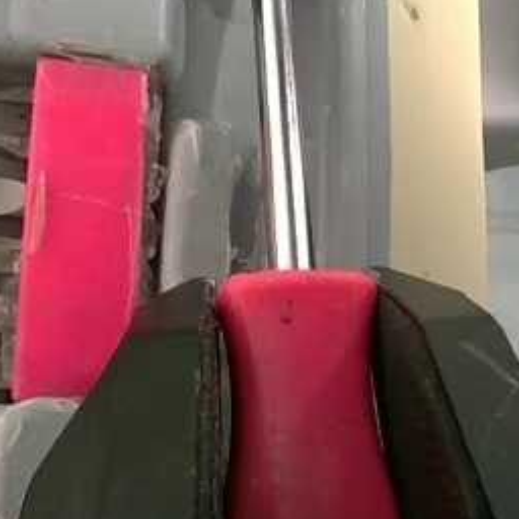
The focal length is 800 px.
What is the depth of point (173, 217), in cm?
11.6
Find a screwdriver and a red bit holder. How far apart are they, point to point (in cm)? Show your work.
Screwdriver: at (270, 35), depth: about 11.7 cm
Red bit holder: at (86, 221), depth: about 10.9 cm
Gap across the image: about 3.7 cm
Depth gap = 11.7 - 10.9 = 0.8 cm
Distance = sqrt(gap across the image^2 + depth gap^2) = sqrt(3.7^2 + 0.8^2) = 3.8 cm
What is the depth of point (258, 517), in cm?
7.8
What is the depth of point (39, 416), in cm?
10.1
